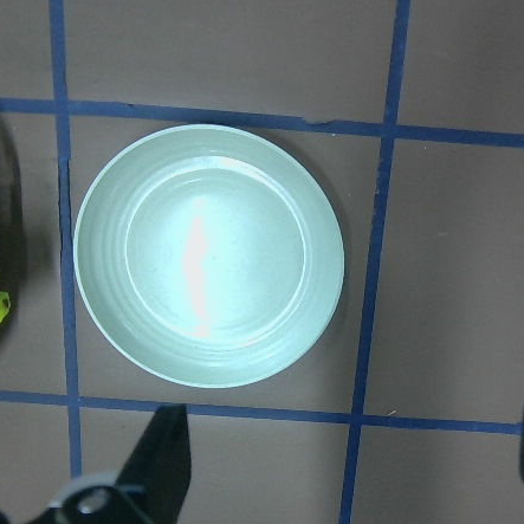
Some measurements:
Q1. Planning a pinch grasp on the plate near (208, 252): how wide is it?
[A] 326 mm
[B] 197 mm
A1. [B] 197 mm

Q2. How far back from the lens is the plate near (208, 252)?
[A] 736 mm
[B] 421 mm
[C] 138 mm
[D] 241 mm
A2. [B] 421 mm

